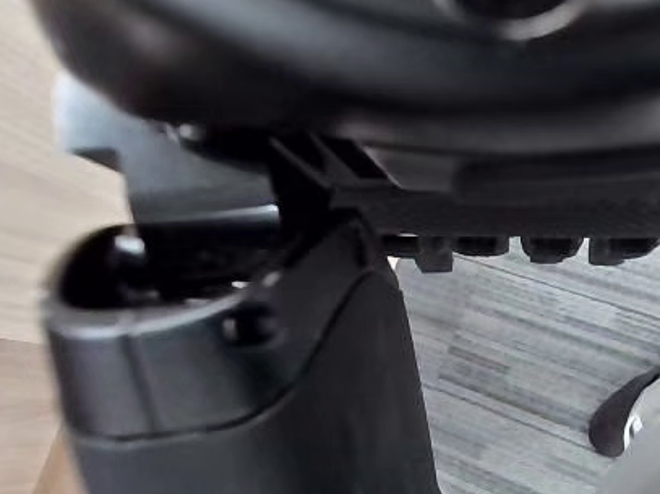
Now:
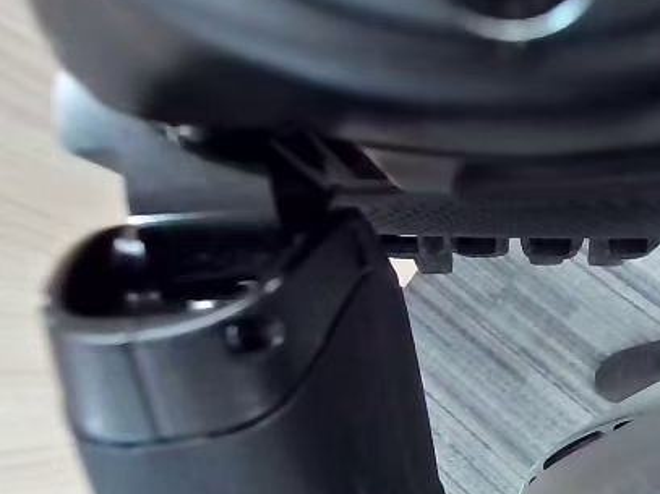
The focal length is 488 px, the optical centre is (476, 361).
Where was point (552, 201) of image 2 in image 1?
on the gripper
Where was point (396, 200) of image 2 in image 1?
on the gripper
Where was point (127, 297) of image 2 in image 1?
on the gripper
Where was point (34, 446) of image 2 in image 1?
out of view
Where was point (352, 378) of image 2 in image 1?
on the gripper
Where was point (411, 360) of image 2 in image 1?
on the gripper
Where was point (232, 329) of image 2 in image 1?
on the gripper
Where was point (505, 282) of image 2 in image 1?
hidden
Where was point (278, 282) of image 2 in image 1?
on the gripper
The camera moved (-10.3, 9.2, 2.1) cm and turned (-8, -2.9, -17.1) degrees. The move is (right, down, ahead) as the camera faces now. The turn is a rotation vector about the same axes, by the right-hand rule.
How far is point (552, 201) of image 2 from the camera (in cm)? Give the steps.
In image 1: it moves with the camera, so can't triangulate
Depth by eye ≈ 6.3 cm
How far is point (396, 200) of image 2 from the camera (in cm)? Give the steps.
In image 1: it moves with the camera, so can't triangulate
Depth by eye ≈ 6.6 cm
